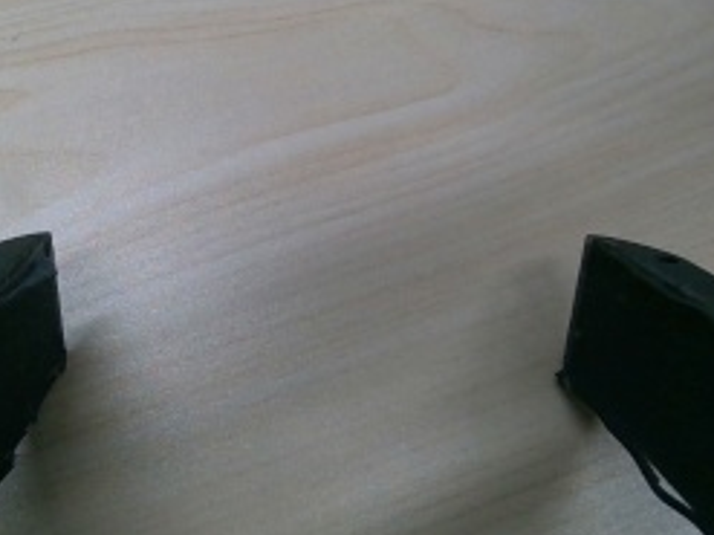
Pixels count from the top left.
Pixel (579, 13) lies at roughly 0.152 m from the camera.
The range from the camera to pixel (565, 287) is 0.126 m.
A string stretched from pixel (339, 325) to pixel (4, 403) would measure 0.060 m.
Comparing pixel (432, 279) and pixel (4, 403), the more distant object is pixel (432, 279).
The z-distance from the camera to pixel (397, 279) is 0.121 m.
Between pixel (565, 287) and pixel (397, 279), the distance is 0.032 m.
Relative to the camera, pixel (339, 325) sits at a depth of 0.116 m.
